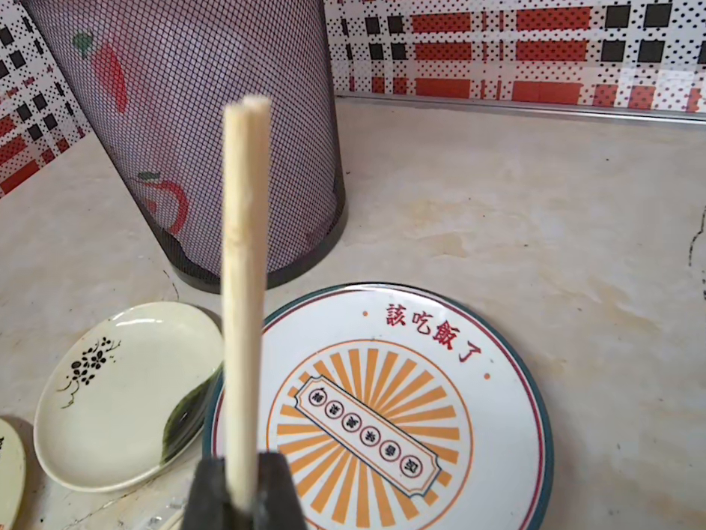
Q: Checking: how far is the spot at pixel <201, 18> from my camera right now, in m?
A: 0.283
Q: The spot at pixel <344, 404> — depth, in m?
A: 0.357
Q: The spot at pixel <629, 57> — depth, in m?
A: 0.553
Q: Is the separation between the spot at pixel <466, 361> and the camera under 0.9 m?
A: yes
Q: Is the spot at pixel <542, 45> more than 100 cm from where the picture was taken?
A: no
